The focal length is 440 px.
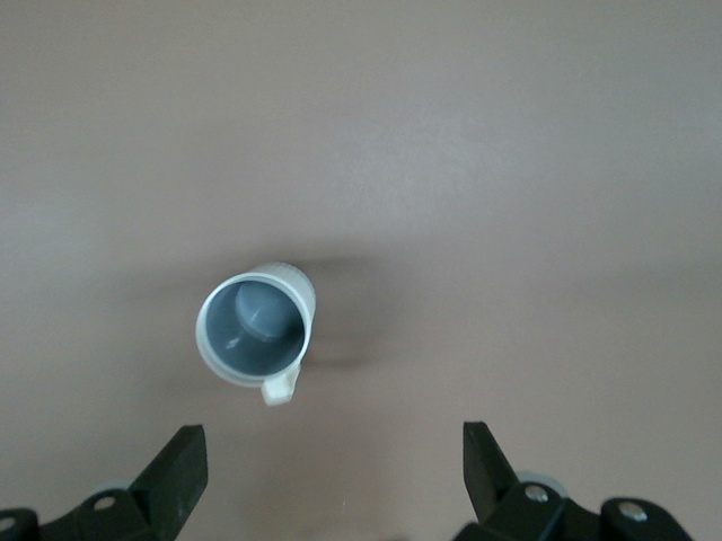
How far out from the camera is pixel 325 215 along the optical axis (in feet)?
1.317

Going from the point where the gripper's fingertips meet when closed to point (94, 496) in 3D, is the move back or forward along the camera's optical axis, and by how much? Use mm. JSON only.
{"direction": "back", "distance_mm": 60}

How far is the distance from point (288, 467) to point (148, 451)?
0.461 ft

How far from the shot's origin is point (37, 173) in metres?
0.391

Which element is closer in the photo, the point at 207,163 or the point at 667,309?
the point at 207,163

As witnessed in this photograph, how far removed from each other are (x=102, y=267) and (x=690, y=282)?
1.838 ft

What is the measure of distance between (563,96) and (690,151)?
0.430 feet

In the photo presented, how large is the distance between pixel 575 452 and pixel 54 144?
57.8 cm

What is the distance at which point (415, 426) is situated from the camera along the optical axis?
433mm

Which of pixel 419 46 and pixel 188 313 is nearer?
pixel 419 46

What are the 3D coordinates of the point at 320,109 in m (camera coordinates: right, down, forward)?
(-0.038, -0.145, 0.387)

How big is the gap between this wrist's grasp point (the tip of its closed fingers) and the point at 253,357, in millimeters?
217

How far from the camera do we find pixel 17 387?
0.420 meters

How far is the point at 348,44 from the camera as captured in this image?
1.245ft

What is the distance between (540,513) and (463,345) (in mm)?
331

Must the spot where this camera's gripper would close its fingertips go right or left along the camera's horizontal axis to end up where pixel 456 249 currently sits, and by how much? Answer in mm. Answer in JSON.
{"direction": "right", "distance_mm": 97}

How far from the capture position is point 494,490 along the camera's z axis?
0.113m

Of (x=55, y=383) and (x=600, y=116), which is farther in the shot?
(x=55, y=383)

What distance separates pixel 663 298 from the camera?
1.373 ft

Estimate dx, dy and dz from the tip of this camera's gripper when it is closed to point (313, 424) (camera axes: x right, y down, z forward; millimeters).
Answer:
(-39, 91, 268)

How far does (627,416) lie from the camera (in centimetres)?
43.6

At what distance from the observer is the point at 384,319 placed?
41.7 centimetres

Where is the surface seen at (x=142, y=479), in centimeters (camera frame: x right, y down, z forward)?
(-5.9, 5.6, 11.6)

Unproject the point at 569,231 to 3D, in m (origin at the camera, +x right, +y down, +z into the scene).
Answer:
(0.192, -0.038, 0.408)

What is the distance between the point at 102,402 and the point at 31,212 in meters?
0.191
